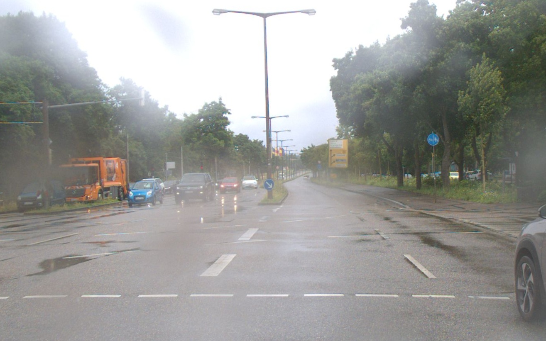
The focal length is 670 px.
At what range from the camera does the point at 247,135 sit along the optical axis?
36.5m

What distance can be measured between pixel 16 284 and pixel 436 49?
3411 centimetres

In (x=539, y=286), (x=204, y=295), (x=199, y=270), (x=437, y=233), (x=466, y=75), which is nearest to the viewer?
(x=539, y=286)

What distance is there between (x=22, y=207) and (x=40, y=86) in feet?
134

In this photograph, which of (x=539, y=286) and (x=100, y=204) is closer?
(x=539, y=286)

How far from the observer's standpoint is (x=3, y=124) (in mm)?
65714

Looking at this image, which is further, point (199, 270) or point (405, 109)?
point (405, 109)

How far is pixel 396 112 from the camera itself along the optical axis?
43597mm

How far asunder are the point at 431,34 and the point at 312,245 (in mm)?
30723

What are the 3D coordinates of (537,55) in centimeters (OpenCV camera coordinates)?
(1724, -718, 4262)

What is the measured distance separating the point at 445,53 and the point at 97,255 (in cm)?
3116

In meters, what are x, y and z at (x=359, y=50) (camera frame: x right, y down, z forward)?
(7.75, -10.27, 59.66)

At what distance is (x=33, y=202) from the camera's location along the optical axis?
133 ft

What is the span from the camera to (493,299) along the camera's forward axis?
805 centimetres

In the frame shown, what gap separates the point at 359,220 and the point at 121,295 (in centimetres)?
1354

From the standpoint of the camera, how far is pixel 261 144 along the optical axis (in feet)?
119

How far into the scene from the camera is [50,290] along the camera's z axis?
30.0 ft

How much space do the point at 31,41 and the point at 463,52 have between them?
5928cm

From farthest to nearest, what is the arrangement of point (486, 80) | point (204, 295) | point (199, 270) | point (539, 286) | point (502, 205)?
point (486, 80)
point (502, 205)
point (199, 270)
point (204, 295)
point (539, 286)

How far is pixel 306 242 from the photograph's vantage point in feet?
49.4

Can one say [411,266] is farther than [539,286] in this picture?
Yes

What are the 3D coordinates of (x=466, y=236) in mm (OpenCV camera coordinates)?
(4537, 1476, 15479)

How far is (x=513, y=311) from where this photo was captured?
7.43 metres
